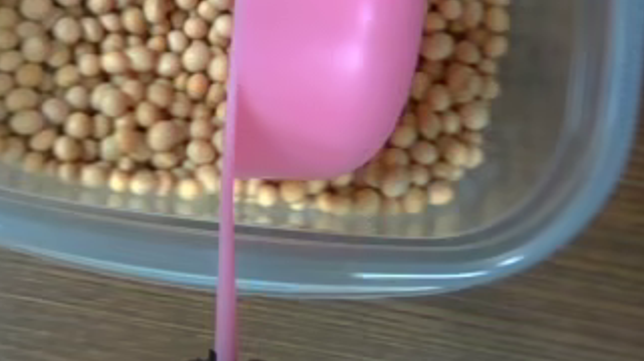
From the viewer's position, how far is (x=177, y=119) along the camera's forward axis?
0.16 metres

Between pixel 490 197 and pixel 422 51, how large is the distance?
0.04 meters

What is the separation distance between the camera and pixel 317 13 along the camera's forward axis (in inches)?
4.03

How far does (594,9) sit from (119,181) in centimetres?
11.2

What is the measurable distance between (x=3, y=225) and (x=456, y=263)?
0.09m

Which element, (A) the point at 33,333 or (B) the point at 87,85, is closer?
(B) the point at 87,85

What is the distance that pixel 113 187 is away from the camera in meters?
0.15

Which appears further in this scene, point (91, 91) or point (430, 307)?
point (430, 307)

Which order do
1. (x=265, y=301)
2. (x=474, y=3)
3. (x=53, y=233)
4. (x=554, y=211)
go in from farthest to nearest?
(x=265, y=301), (x=474, y=3), (x=554, y=211), (x=53, y=233)

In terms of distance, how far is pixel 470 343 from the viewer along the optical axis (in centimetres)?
20.9

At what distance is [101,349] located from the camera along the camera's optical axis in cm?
18.9

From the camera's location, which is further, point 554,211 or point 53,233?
point 554,211

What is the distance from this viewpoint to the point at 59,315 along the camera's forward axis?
7.37 inches

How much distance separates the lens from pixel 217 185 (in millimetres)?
161

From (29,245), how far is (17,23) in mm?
64

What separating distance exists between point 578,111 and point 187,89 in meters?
0.09

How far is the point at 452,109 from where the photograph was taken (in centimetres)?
17.4

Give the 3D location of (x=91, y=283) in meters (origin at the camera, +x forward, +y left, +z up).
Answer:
(0.189, 0.069, -0.031)

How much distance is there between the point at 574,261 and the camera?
8.49 inches

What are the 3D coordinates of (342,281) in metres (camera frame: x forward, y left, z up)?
(0.133, -0.004, -0.020)

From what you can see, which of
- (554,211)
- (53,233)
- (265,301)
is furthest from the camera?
(265,301)

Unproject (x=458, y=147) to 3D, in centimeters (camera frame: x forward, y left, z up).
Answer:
(17.1, -3.4, 0.9)

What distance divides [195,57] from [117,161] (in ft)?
0.11
